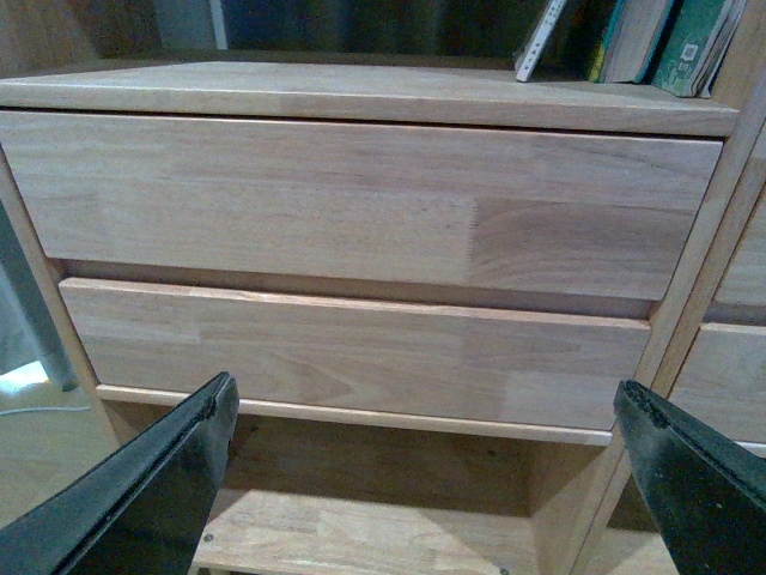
* **gripper move toward the thin white book at (x=533, y=48):** Right 4.6 in, then up 1.9 in, then forward 14.3 in
